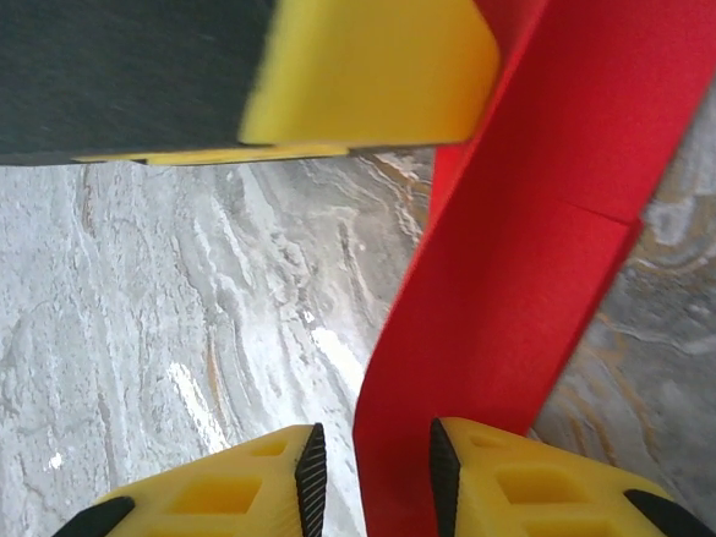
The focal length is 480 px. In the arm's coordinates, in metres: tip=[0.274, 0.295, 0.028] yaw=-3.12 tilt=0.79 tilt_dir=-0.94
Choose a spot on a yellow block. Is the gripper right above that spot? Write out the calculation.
Yellow block: at (382, 56)
Spot straight below the gripper: (376, 443)
Offset right in the picture ≈ 0.024 m
Offset up in the picture ≈ 0.054 m
Picture right, in the arm's axes = (cos(yaw), sin(yaw)) = (cos(-3.12), sin(-3.12)) = (-1.000, -0.022)
Picture up, in the arm's axes = (-sin(yaw), cos(yaw)) = (0.022, -1.000)
Move = offset right × picture right + offset up × picture up = 0.024 × (-1.000, -0.022) + 0.054 × (0.022, -1.000) = (-0.023, -0.055) m
Target = tip + move = (0.274, 0.295) + (-0.023, -0.055) = (0.251, 0.240) m
Distance to move = √((-0.023)² + (-0.055)²) = 0.060 m
Lined up (within 0.02 m)? 0.060 ≥ 0.02, so no
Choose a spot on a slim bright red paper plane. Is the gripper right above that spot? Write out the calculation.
Slim bright red paper plane: at (612, 53)
Spot straight below the gripper: (376, 443)
Offset right in the picture ≈ 0.048 m
Offset up in the picture ≈ 0.068 m
Picture right, in the arm's axes = (cos(yaw), sin(yaw)) = (cos(-3.12), sin(-3.12)) = (-1.000, -0.022)
Picture up, in the arm's axes = (-sin(yaw), cos(yaw)) = (0.022, -1.000)
Move = offset right × picture right + offset up × picture up = 0.048 × (-1.000, -0.022) + 0.068 × (0.022, -1.000) = (-0.047, -0.069) m
Target = tip + move = (0.274, 0.295) + (-0.047, -0.069) = (0.227, 0.226) m
Distance to move = √((-0.047)² + (-0.069)²) = 0.083 m
Lined up (within 0.02 m)? 0.083 ≥ 0.02, so no
